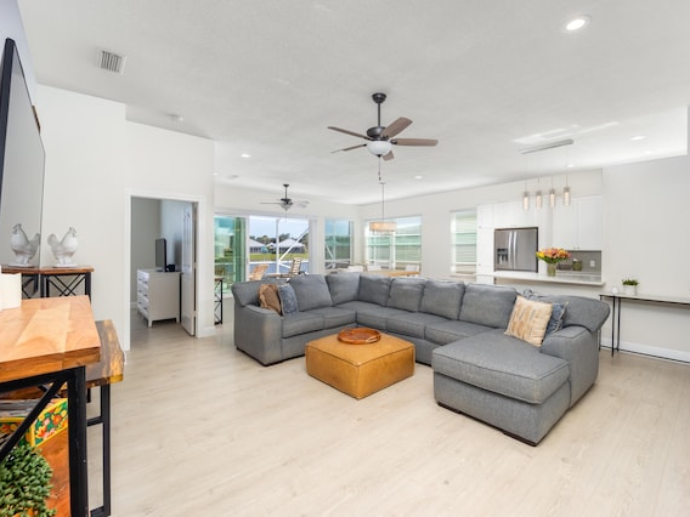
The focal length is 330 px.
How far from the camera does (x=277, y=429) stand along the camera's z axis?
248 centimetres

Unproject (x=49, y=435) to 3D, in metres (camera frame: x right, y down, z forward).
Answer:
(-0.99, 0.59, 1.16)

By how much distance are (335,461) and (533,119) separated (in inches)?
160

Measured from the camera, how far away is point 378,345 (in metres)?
3.31

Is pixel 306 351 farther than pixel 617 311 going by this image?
No

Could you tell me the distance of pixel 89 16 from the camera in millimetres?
2354

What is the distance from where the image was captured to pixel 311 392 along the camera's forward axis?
10.1 ft

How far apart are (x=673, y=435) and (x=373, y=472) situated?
2.18 m

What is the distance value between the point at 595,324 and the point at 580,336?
1.09 feet

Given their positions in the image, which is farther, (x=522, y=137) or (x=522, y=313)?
(x=522, y=137)

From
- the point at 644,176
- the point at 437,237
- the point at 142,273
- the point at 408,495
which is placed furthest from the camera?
the point at 437,237

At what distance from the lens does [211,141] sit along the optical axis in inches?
193

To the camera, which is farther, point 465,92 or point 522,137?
point 522,137

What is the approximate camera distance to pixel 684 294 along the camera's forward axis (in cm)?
375

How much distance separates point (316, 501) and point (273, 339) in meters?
2.13

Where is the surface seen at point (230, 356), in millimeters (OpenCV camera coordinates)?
(-1384, 1186, 4116)

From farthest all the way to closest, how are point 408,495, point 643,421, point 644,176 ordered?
point 644,176 > point 643,421 > point 408,495

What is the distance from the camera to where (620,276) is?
4243 mm

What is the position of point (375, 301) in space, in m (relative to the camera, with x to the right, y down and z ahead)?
(0.46, 0.63, 4.90)

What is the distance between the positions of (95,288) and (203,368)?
1.50 m

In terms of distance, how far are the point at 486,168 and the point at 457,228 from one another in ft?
7.26

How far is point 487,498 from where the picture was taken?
5.81ft

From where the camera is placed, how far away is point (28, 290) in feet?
9.21
